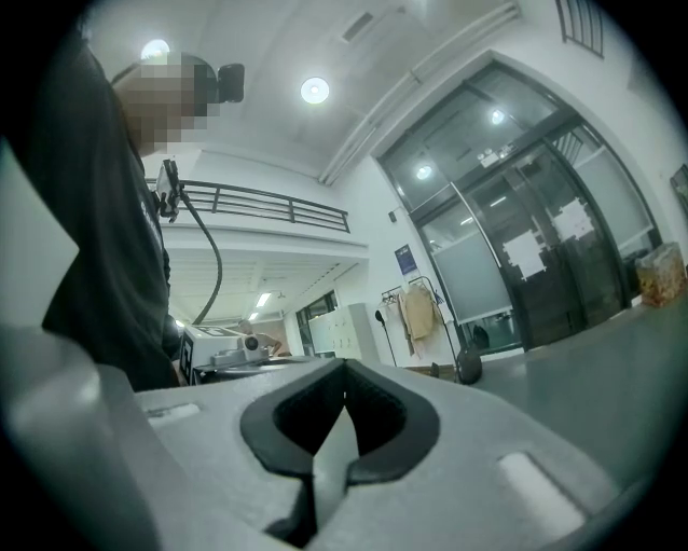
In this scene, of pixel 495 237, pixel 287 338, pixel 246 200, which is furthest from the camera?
pixel 287 338

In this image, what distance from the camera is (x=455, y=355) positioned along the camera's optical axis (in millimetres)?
2067

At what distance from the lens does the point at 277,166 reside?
3548 mm

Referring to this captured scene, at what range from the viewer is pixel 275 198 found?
2.969 meters

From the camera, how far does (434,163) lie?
99.35 inches

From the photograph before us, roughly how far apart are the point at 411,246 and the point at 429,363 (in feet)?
6.589

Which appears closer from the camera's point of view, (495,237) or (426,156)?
(495,237)

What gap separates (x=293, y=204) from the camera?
10.444 ft

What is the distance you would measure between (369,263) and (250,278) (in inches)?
98.65

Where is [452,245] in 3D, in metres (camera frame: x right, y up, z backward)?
(1.773, 0.496, -2.368)

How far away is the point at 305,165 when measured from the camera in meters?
3.915

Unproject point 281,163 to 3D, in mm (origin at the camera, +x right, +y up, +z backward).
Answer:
(-1579, 2854, -3543)

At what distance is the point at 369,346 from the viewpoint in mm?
3127

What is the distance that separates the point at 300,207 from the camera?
3.064 metres

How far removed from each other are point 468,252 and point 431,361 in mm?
1844

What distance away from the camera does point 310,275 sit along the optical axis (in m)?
4.234

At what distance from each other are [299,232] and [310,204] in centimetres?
121.1

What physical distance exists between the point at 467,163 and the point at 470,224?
3.637ft

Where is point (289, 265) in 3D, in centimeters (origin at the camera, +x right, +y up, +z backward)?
(-113.4, 20.2, -330.8)

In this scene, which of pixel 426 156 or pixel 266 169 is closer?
pixel 426 156

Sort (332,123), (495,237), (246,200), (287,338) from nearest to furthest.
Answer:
(495,237) < (246,200) < (332,123) < (287,338)

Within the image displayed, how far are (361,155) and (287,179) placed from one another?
1.973 meters

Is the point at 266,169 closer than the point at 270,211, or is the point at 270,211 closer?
the point at 270,211
